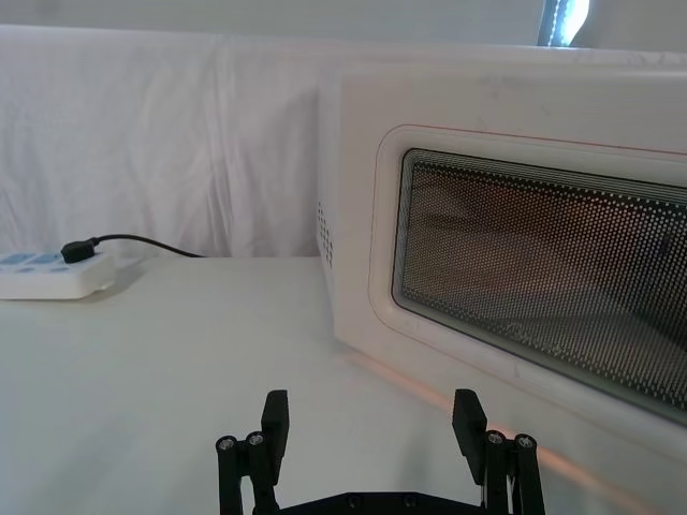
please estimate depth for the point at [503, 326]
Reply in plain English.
About 10.3 inches from the camera.
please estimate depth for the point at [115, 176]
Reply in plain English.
About 24.5 inches from the camera.
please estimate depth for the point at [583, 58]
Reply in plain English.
About 25.2 inches from the camera.
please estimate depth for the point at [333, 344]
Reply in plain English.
About 16.5 inches from the camera.
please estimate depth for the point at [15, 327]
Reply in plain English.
About 17.0 inches from the camera.
